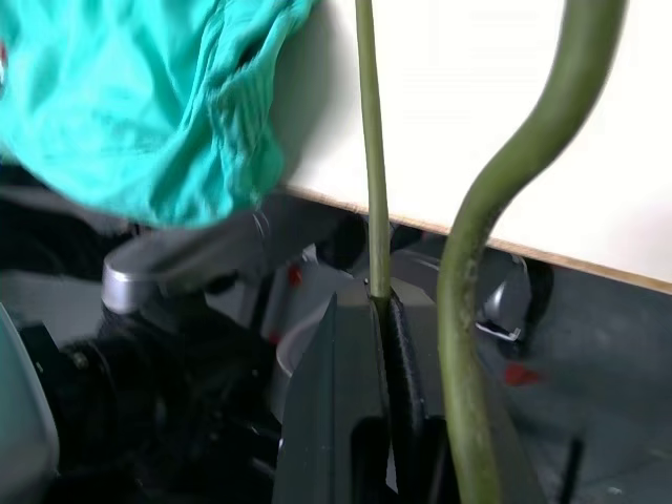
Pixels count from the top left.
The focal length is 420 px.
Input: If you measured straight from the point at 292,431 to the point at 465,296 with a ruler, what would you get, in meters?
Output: Roughly 0.032 m
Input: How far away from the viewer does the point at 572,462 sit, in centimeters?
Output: Roughly 80.0 cm
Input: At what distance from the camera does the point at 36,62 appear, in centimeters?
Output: Roughly 24.5 cm
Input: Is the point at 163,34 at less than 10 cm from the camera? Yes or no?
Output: No
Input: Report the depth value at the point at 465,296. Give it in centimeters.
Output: Roughly 5.6 cm
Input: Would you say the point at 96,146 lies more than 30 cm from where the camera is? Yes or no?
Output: No
